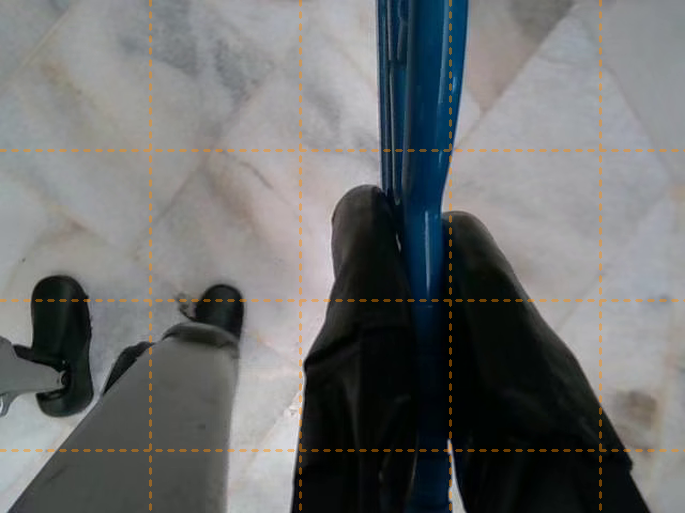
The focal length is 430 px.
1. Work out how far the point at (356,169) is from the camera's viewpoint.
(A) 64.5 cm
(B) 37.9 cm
(A)
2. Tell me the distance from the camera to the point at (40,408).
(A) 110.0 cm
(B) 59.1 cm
(B)
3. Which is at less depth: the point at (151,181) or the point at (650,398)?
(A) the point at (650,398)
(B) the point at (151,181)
(B)
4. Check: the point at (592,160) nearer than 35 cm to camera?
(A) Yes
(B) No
(B)
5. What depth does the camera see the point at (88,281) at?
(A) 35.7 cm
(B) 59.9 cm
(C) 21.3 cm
(B)
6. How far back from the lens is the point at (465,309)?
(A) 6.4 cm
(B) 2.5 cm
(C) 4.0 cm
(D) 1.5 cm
(A)
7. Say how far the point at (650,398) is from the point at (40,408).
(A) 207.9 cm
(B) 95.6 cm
(B)
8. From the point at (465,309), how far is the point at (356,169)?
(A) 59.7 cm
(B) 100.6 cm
(A)
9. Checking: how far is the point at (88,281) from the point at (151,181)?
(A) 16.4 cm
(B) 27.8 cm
(A)
